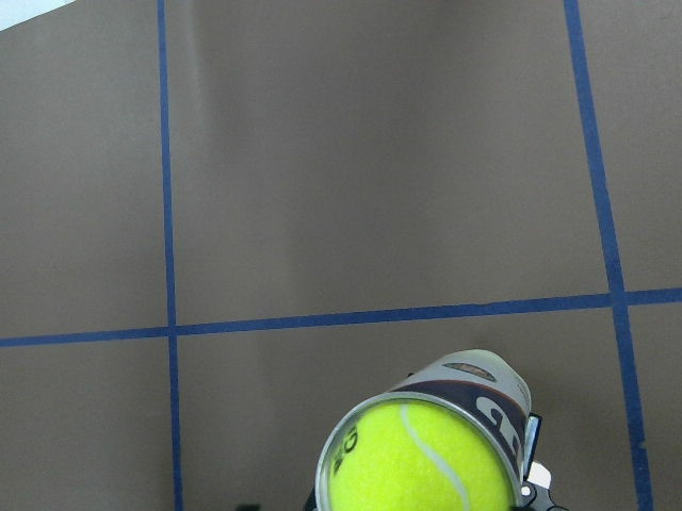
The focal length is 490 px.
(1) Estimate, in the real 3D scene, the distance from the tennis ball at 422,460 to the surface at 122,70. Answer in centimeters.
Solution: About 55.0 cm.
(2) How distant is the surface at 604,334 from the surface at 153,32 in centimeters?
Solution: About 53.5 cm.
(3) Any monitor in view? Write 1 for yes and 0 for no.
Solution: 0
